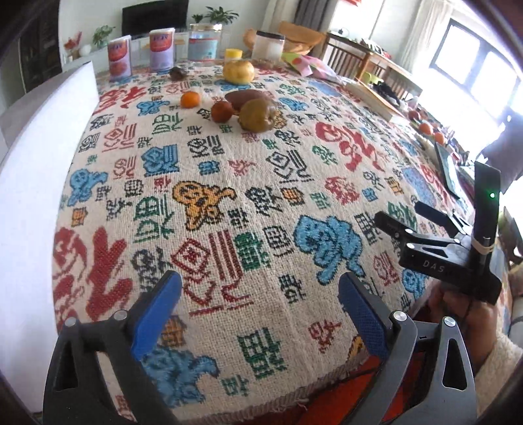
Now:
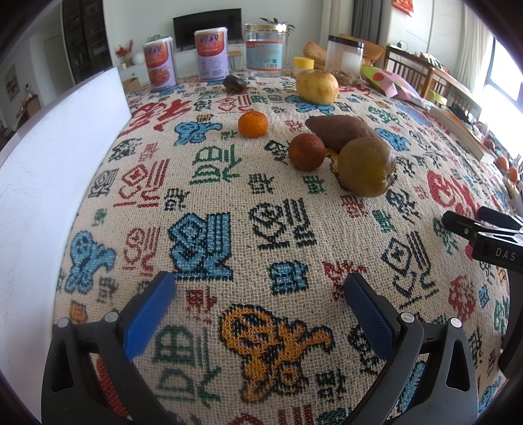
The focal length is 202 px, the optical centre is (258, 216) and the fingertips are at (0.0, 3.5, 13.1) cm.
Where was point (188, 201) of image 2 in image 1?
[152, 142]
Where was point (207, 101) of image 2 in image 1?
[158, 87]
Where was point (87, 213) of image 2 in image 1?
[80, 160]
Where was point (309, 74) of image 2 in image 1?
[232, 64]
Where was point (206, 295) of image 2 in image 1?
[165, 180]
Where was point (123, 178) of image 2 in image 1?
[105, 137]
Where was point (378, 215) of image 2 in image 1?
[266, 141]
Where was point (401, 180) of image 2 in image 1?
[290, 126]
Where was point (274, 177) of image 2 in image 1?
[202, 126]
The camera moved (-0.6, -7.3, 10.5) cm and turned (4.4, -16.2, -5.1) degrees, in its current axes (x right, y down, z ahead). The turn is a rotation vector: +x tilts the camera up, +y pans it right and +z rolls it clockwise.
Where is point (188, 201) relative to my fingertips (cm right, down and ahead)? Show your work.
Match in image 1: (152, 142)
Lens distortion: too large to triangulate
Depth: about 14.8 cm
Right of the camera: about -5.4 cm
Down from the camera: about -1.1 cm
Offset = (right, down, depth) - fingertips = (-5.4, -1.1, 14.8) - (0.0, 3.5, 13.1) = (-5.4, -4.6, 1.7) cm
Is that point where the fingertips would close? no
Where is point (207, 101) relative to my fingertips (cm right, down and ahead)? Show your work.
Match in image 1: (158, 87)
Lens distortion: too large to triangulate
Depth: about 26.9 cm
Right of the camera: about -7.9 cm
Down from the camera: about -17.7 cm
Offset = (right, down, depth) - fingertips = (-7.9, -17.7, 26.9) - (0.0, 3.5, 13.1) = (-7.9, -21.2, 13.8) cm
Is that point where the fingertips would close? no
